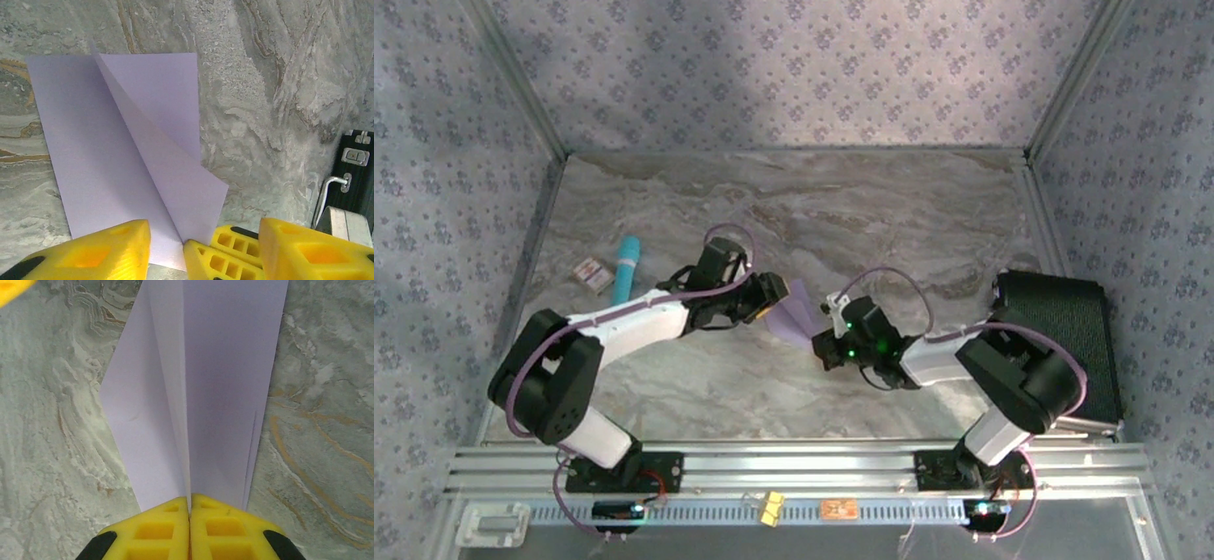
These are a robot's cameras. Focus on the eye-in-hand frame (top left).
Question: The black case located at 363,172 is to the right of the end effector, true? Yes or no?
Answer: Yes.

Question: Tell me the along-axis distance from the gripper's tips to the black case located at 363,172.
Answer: Around 28.9 cm forward.

